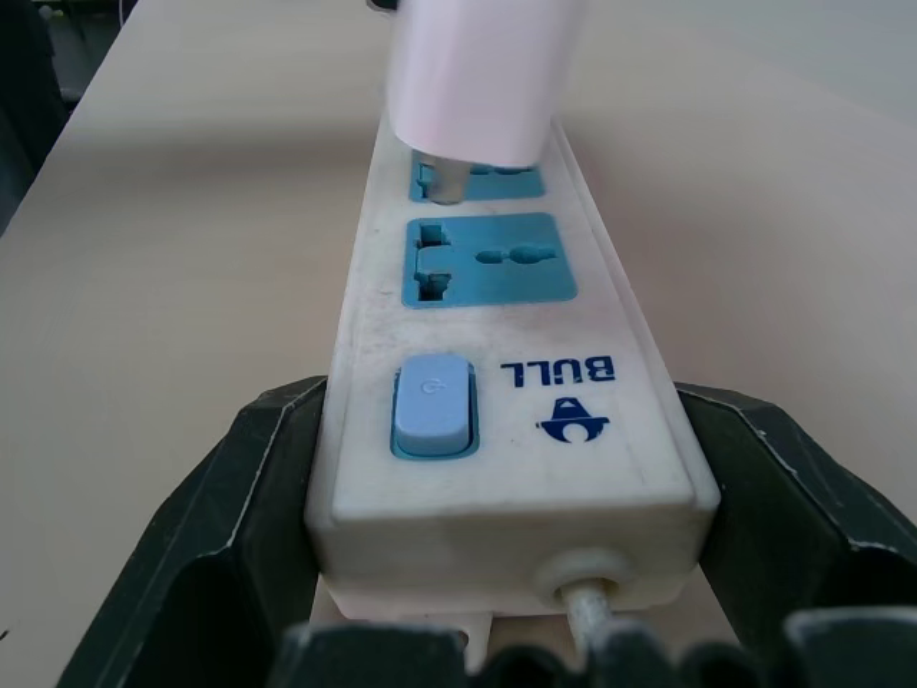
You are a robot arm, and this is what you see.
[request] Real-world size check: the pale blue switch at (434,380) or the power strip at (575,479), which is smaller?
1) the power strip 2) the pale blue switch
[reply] 2
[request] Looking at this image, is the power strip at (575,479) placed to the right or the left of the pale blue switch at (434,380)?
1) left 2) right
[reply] 2
